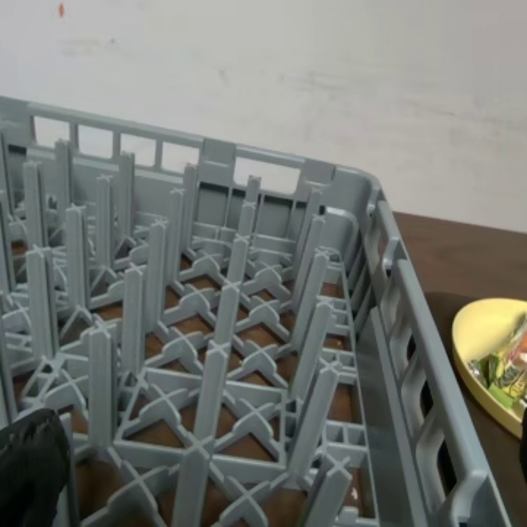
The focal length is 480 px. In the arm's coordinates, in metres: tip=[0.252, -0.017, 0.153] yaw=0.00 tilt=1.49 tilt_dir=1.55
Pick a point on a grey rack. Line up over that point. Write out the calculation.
Grey rack: at (38, 290)
Where the gripper would land: below the picture
Gap right in the picture ≈ -0.120 m
Gap up in the picture ≈ 0.156 m
Picture right, in the arm's axes = (cos(yaw), sin(yaw)) = (cos(0.00), sin(0.00)) = (1.000, 0.000)
Picture up, in the arm's axes = (-sin(yaw), cos(yaw)) = (0.000, 1.000)
Move = gap right · picture right + gap up · picture up = -0.120 · (1.000, 0.000) + 0.156 · (0.000, 1.000) = (-0.120, 0.156) m
Goal = tip + move = (0.252, -0.017) + (-0.120, 0.156) = (0.132, 0.139) m
Length of the move = √((-0.120)² + 0.156²) = 0.197 m
Lined up to begin with (within 0.02 m)? 0.197 ≥ 0.02, so no
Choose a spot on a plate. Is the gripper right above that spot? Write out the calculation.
Plate: at (486, 319)
Where the gripper would land: below the picture
Gap right in the picture ≈ 0.215 m
Gap up in the picture ≈ 0.276 m
Picture right, in the arm's axes = (cos(yaw), sin(yaw)) = (cos(0.00), sin(0.00)) = (1.000, 0.000)
Picture up, in the arm's axes = (-sin(yaw), cos(yaw)) = (0.000, 1.000)
Move = gap right · picture right + gap up · picture up = 0.215 · (1.000, 0.000) + 0.276 · (0.000, 1.000) = (0.215, 0.276) m
Goal = tip + move = (0.252, -0.017) + (0.215, 0.276) = (0.467, 0.259) m
Length of the move = √(0.215² + 0.276²) = 0.350 m
Lined up (within 0.02 m)? 0.350 ≥ 0.02, so no
